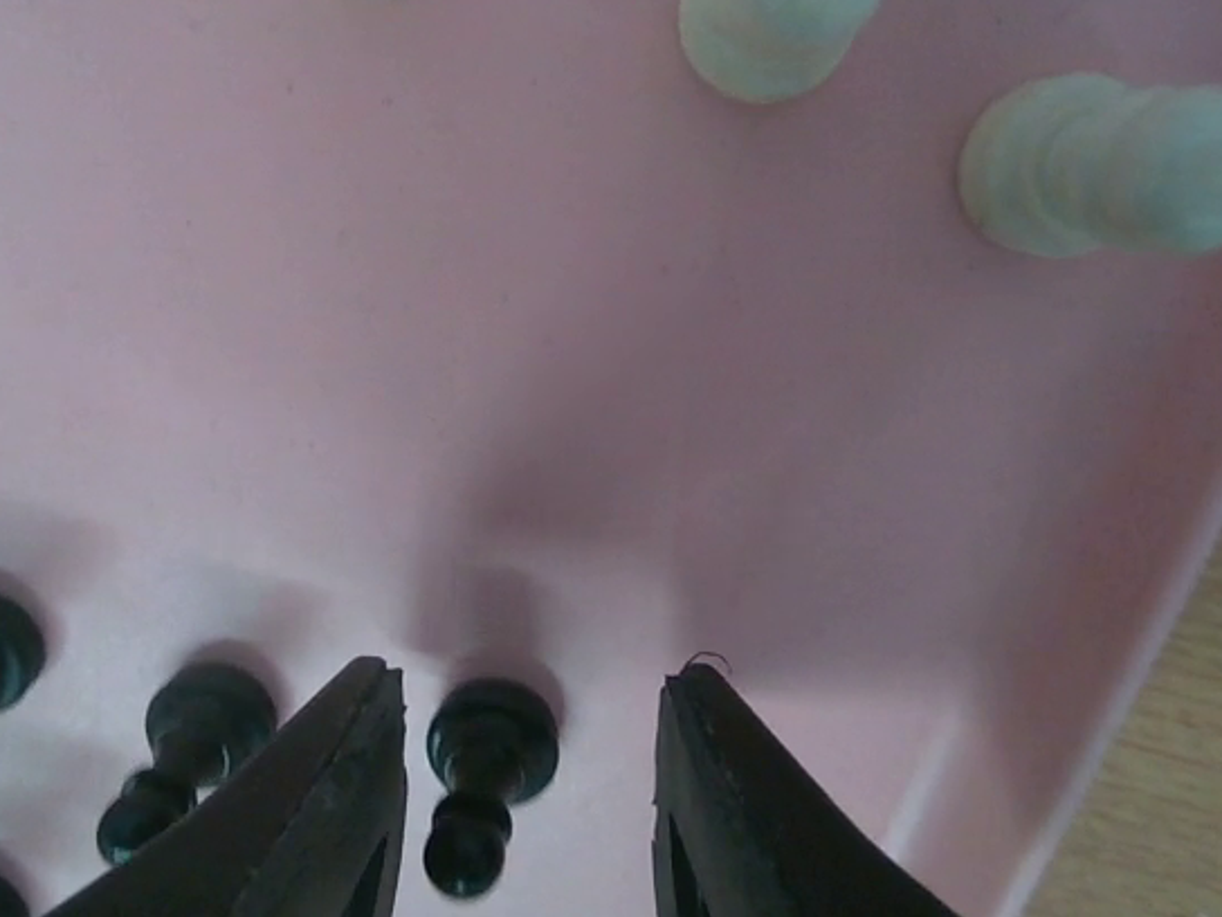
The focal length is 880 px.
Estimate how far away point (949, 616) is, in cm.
9.7
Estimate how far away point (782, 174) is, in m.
0.087
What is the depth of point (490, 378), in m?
0.096
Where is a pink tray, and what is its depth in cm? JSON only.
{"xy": [286, 315], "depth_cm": 9.6}
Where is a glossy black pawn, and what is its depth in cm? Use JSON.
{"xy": [210, 715], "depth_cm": 10.3}
